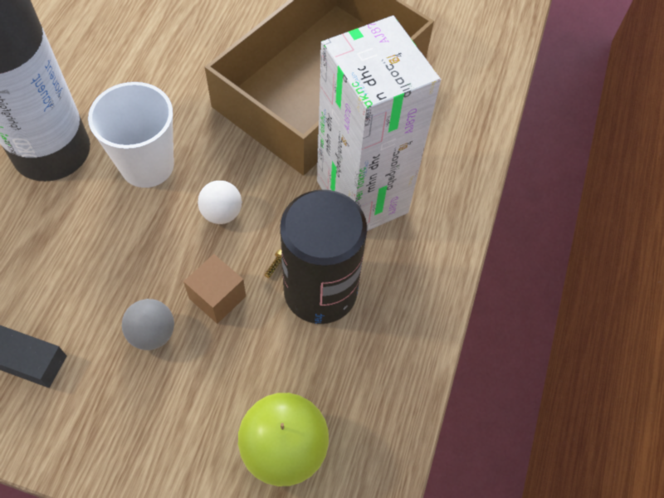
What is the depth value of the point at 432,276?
About 674 millimeters.
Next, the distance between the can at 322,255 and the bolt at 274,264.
About 131 millimeters.
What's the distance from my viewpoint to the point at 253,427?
About 545 millimeters.
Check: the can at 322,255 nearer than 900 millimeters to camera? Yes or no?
Yes.
